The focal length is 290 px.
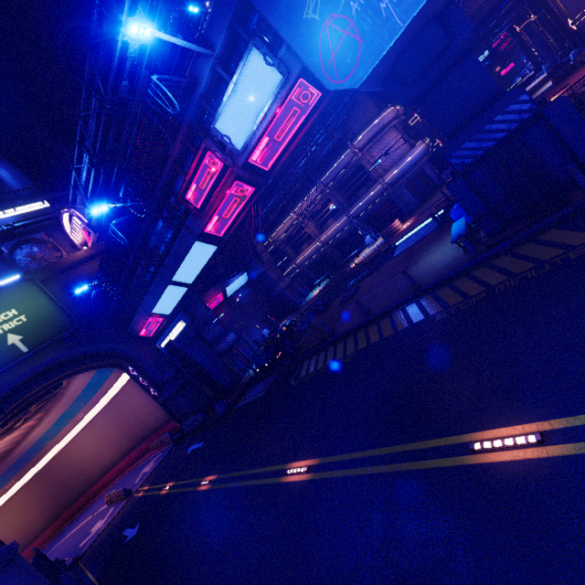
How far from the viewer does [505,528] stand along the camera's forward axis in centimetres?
428

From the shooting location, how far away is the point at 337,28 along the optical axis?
883cm

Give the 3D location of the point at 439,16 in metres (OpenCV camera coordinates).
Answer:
(4.93, -9.25, 9.82)

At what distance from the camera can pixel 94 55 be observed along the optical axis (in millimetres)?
36812

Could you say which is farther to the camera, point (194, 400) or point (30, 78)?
point (30, 78)

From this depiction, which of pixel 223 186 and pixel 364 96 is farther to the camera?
pixel 364 96

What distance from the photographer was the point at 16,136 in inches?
1674

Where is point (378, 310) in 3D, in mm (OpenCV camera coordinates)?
(4351, 898, 14734)

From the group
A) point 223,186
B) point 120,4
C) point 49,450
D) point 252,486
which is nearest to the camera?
point 252,486

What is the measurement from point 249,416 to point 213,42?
704 inches

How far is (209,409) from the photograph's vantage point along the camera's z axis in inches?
1048

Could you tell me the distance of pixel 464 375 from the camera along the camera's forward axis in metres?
7.25

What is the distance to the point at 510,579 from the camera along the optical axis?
3.83 meters

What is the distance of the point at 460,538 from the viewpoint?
4605mm

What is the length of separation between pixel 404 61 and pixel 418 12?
2.50 meters

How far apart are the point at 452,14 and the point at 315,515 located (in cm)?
1564

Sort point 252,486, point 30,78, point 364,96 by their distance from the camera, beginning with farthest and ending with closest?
1. point 30,78
2. point 364,96
3. point 252,486

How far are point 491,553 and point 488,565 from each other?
156 mm

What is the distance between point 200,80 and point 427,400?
13862 millimetres

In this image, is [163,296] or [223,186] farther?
[163,296]

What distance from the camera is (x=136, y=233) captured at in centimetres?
1812

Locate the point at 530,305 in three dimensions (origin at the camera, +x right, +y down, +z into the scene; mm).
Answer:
(6074, 338, 7461)

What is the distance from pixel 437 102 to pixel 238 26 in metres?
7.74
